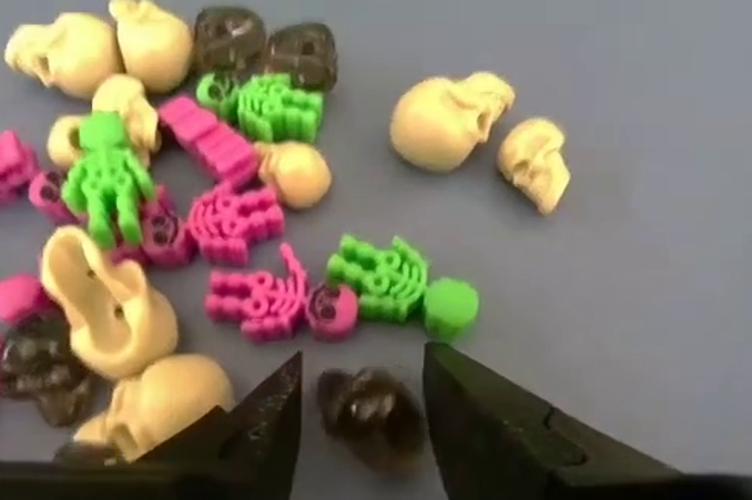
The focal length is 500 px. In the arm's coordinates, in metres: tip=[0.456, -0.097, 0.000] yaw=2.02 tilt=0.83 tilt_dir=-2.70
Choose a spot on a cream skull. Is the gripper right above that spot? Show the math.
Cream skull: pixel (534, 169)
Going straight down, the gripper lands at: (351, 368)
Gap right in the picture ≈ 0.045 m
Gap up in the picture ≈ 0.046 m
Picture right, in the arm's axes = (cos(yaw), sin(yaw)) = (cos(2.02), sin(2.02)) = (-0.434, 0.901)
Picture up, in the arm's axes = (-sin(yaw), cos(yaw)) = (-0.901, -0.434)
Move = gap right × picture right + gap up × picture up = 0.045 × (-0.434, 0.901) + 0.046 × (-0.901, -0.434) = (-0.061, 0.021) m
New position = tip + move = (0.456, -0.097) + (-0.061, 0.021) = (0.395, -0.076) m
Length of the move = √((-0.061)² + 0.021²) = 0.065 m
Lined up (within 0.02 m)? 0.065 ≥ 0.02, so no
